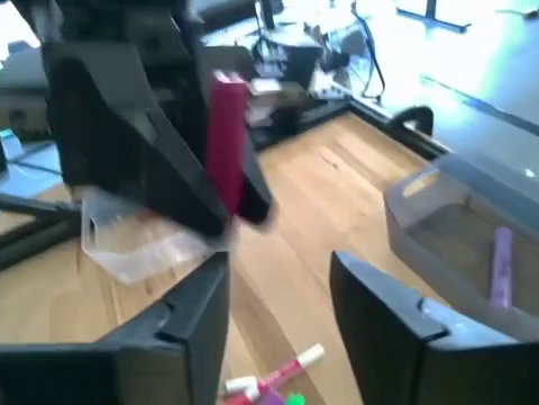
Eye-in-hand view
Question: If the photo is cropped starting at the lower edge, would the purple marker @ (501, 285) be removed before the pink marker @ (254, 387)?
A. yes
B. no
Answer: B.

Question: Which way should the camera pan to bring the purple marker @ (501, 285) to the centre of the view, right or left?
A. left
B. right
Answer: B.

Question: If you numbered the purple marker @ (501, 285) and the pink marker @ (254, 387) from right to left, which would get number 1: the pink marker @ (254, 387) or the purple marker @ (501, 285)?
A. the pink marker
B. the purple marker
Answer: B.

